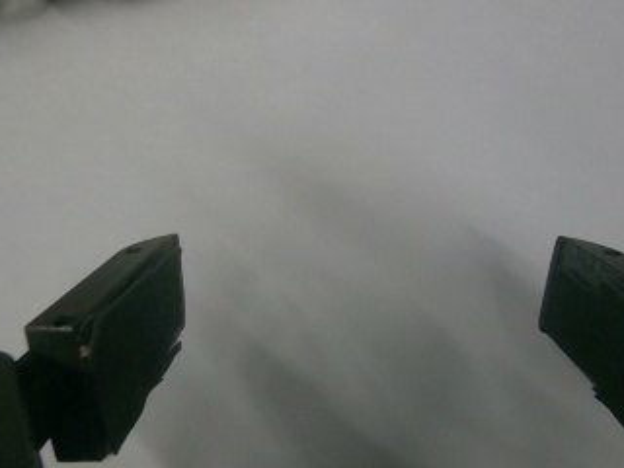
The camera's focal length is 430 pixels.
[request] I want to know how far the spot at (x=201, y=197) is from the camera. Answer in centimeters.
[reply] 14.8cm
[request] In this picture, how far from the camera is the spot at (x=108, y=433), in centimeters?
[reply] 6.3cm
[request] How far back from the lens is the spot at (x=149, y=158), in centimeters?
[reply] 15.6cm
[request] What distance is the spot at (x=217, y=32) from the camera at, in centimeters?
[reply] 18.4cm
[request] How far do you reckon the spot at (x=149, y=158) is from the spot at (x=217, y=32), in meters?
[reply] 0.069m
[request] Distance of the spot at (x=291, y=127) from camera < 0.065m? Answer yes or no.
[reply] no
